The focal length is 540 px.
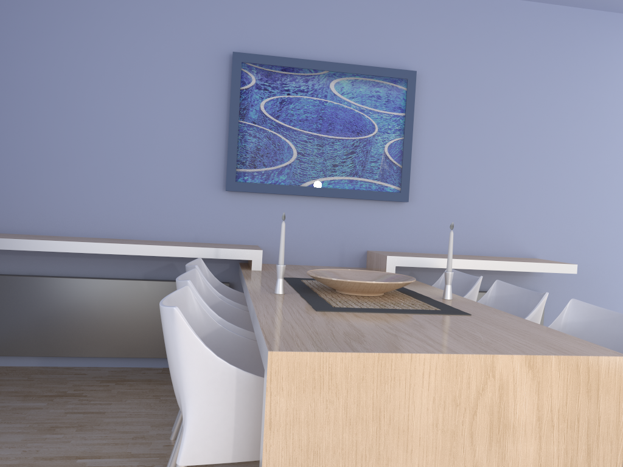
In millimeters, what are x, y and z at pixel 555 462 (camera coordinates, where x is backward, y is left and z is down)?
(-1465, -663, 622)

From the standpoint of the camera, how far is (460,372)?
1.41 meters

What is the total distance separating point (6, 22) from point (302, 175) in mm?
2059

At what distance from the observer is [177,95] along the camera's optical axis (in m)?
3.52

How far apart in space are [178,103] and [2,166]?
1154 millimetres

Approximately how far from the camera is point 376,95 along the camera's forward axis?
3668 millimetres

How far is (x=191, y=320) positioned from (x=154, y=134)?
200cm

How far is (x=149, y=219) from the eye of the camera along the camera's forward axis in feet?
11.6

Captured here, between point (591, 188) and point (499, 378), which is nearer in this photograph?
point (499, 378)

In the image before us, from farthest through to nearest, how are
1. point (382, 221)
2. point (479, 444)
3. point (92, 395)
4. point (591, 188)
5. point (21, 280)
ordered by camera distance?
point (591, 188), point (382, 221), point (21, 280), point (92, 395), point (479, 444)

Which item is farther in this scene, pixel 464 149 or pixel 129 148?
pixel 464 149

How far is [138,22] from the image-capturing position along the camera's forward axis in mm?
3465

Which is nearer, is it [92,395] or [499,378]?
[499,378]

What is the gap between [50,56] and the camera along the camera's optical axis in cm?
339

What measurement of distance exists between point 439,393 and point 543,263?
7.90ft

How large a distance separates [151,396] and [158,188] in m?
1.31

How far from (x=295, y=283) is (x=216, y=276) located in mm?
1091

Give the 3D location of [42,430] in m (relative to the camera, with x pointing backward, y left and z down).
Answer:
(-2.48, 1.24, 0.91)

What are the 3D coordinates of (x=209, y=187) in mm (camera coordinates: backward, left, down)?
(-3578, 676, -305)

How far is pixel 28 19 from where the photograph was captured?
336 cm

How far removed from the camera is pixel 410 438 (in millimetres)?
1394

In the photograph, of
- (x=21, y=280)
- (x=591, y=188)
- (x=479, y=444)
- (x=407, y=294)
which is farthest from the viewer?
(x=591, y=188)

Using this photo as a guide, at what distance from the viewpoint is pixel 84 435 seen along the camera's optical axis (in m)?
2.46
